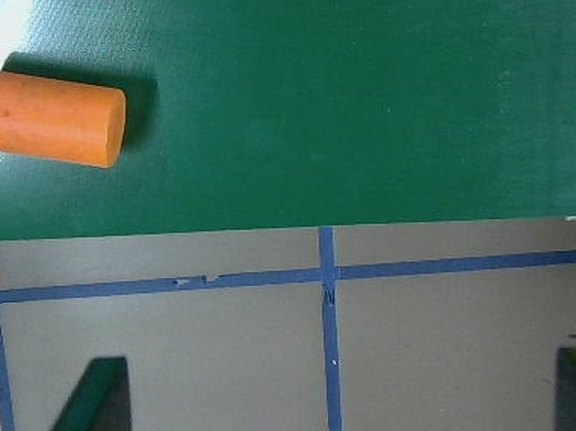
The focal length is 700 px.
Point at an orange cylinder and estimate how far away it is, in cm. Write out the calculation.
Position in the image: (12, 114)
Edges: (36, 155), (48, 79)
Apparent size = √((48 - 36)² + (155 - 79)²) = 77 px
True size ≈ 4.4 cm
Distance from the camera = focal length × true size / apparent size = 700 × 4.4 / 77 = 40.0 cm
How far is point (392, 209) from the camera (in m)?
0.425
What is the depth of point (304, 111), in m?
0.417
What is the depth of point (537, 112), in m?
0.417
